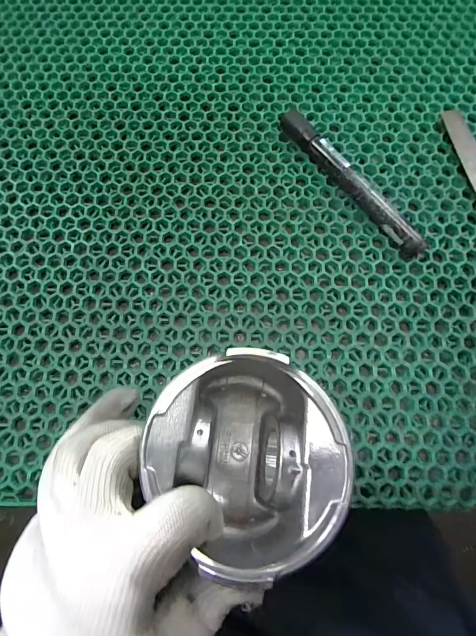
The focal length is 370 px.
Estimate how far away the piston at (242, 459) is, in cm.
18.8
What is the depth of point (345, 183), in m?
0.265
